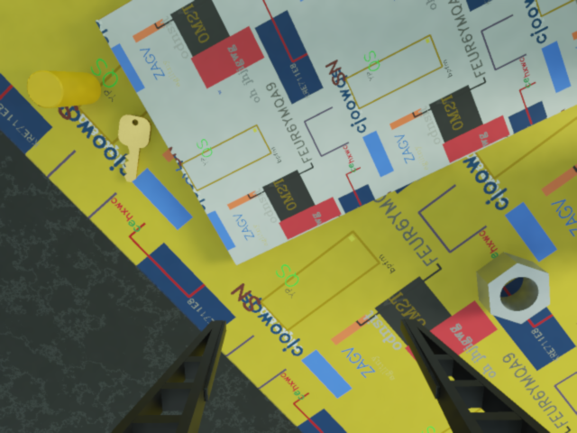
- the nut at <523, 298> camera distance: 12.0 in
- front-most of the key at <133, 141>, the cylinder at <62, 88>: The cylinder
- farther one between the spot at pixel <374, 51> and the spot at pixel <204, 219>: The spot at pixel <204, 219>
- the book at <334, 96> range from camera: 10.5 in
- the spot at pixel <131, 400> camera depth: 48.6 in
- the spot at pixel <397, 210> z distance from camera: 11.8 in
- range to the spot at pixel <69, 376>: 47.9 in
